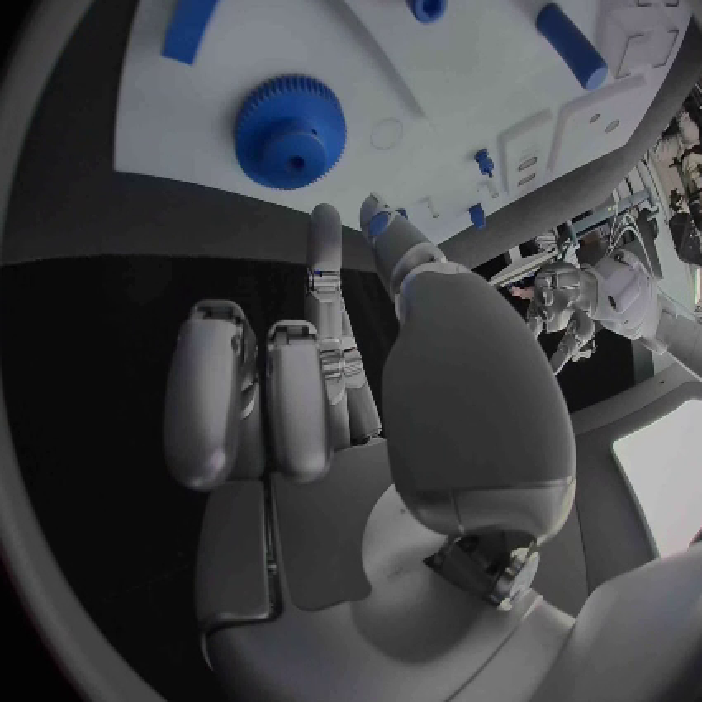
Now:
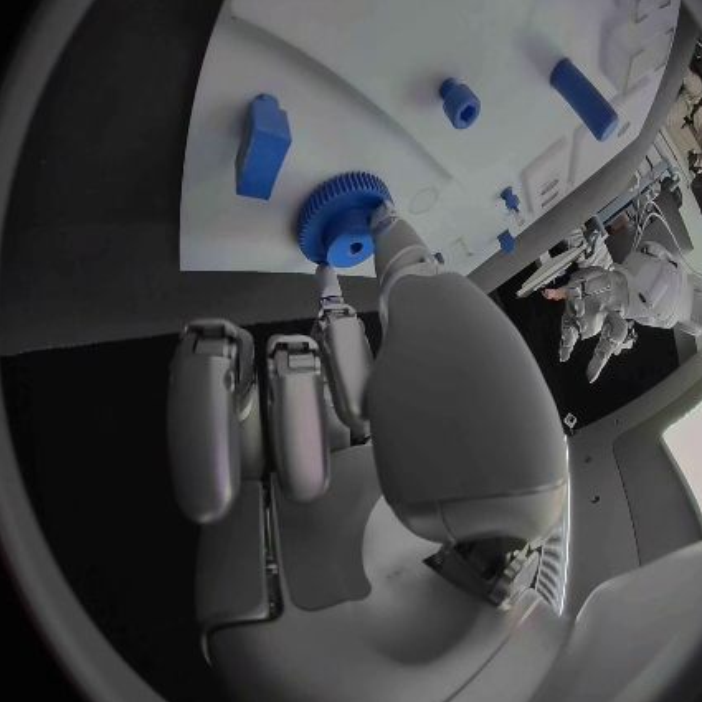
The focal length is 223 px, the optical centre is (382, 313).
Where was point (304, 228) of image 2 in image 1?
[241, 129]
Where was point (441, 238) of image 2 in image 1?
[407, 192]
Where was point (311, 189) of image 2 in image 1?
[253, 85]
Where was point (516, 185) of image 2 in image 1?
[492, 150]
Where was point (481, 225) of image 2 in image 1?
[451, 188]
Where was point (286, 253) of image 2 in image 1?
[225, 164]
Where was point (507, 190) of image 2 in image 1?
[482, 152]
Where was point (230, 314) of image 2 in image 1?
[168, 238]
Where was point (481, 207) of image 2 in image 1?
[453, 165]
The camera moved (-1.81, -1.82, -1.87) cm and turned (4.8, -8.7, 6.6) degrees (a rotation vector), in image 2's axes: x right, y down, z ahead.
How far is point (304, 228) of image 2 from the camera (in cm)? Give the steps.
Same point in image 1: (241, 129)
Lens distortion: too large to triangulate
Estimated depth: about 10.7 cm
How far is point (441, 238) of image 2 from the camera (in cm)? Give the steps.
Same point in image 1: (407, 192)
Lens distortion: too large to triangulate
Estimated depth: about 21.7 cm
